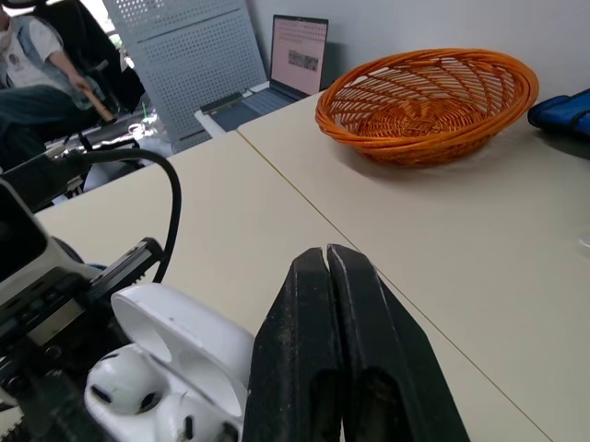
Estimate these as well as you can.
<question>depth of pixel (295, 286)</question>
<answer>Roughly 3.0 inches</answer>
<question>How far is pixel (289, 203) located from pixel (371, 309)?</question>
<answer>Roughly 15.8 inches</answer>
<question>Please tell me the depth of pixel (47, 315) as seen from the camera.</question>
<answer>Roughly 5.3 inches</answer>
